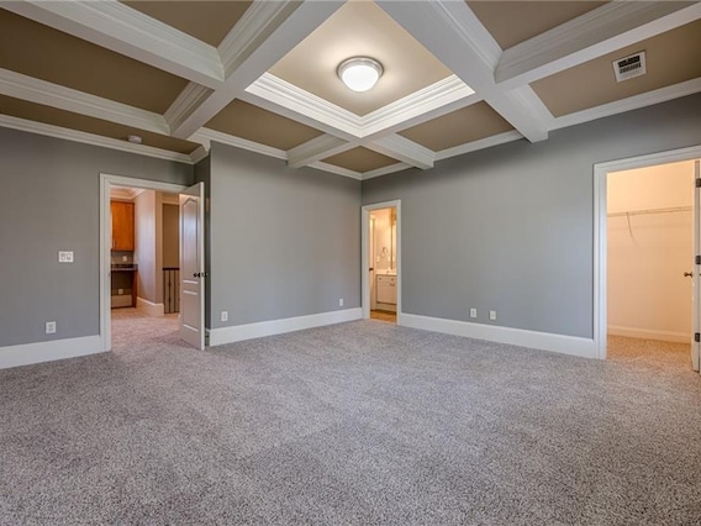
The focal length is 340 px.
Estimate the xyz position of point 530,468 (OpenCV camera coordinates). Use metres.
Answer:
(0.94, 1.07, 1.78)

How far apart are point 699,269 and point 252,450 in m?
4.15

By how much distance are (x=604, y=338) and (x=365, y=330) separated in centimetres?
300

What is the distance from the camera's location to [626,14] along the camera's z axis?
7.08ft

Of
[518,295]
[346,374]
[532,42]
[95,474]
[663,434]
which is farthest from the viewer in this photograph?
[518,295]

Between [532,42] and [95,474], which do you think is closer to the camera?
[95,474]

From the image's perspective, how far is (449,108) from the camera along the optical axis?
3.31m

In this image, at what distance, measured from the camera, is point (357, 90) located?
312cm

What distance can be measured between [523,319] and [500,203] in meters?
1.53

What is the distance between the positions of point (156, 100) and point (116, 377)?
8.94 feet

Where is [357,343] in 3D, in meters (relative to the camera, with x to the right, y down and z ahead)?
(0.09, 1.06, 4.46)

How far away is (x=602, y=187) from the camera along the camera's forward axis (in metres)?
3.68

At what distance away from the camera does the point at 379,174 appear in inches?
239

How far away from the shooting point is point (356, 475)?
1.73 meters

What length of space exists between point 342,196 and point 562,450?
4936mm

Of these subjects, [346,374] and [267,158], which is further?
[267,158]

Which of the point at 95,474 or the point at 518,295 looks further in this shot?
the point at 518,295

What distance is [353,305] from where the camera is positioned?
6.28 m

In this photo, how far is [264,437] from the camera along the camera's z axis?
211 centimetres

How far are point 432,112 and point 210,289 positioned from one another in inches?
133

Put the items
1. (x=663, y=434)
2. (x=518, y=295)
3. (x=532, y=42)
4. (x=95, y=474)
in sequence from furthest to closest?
(x=518, y=295), (x=532, y=42), (x=663, y=434), (x=95, y=474)

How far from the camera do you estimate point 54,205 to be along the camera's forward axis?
3.91 m

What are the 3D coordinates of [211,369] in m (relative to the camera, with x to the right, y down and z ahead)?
(-1.39, 1.07, 3.44)
